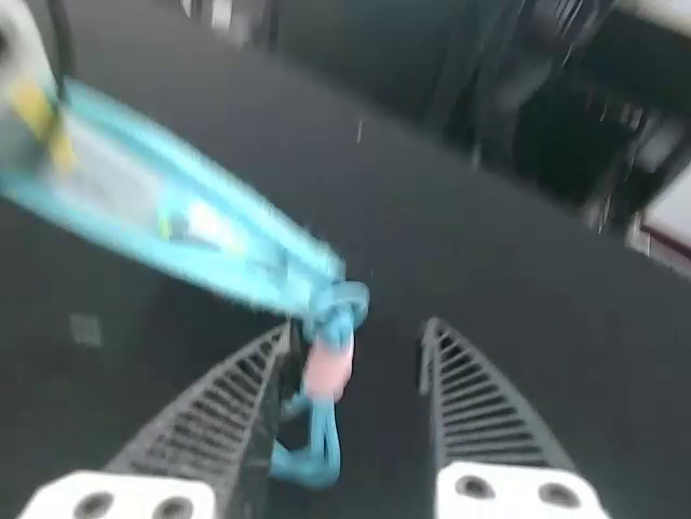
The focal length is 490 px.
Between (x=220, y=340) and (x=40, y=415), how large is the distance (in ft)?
0.314

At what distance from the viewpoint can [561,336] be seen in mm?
342

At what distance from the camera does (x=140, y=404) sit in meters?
0.258

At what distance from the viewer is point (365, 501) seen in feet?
0.831

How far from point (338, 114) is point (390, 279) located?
7.49 inches

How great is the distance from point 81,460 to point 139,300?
0.299 feet

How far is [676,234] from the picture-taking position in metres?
1.519

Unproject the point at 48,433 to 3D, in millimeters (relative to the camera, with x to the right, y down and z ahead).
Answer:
(-145, 89, 244)

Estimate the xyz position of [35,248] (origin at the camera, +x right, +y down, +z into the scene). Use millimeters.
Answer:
(-186, -3, 301)

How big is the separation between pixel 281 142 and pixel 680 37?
1083 mm

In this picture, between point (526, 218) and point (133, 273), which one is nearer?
point (133, 273)

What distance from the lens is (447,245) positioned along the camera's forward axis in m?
0.377

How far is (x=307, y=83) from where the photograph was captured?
48.1 centimetres

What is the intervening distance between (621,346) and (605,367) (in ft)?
0.083

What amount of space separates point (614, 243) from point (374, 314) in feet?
0.759

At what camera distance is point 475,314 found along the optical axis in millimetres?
340

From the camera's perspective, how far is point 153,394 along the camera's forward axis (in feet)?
0.862

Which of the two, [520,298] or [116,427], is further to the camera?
[520,298]

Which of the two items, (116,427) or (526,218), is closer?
(116,427)

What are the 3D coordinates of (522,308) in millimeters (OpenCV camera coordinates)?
(130, 40, 351)

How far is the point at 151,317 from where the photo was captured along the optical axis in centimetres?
28.9
